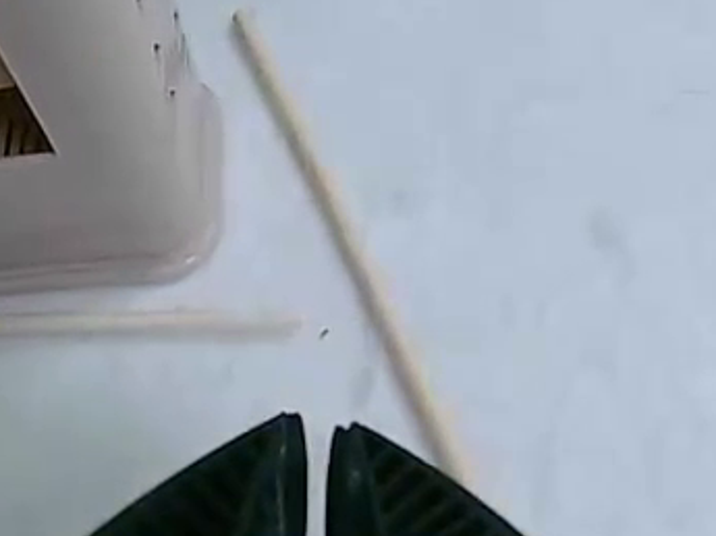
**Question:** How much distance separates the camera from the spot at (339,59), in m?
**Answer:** roughly 0.297m

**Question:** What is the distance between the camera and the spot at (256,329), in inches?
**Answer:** roughly 9.9in

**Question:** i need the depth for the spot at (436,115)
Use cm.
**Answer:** roughly 28.3cm

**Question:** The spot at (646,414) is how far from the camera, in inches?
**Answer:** roughly 9.1in

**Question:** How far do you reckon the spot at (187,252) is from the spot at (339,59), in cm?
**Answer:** roughly 8.2cm

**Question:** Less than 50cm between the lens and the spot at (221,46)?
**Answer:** yes

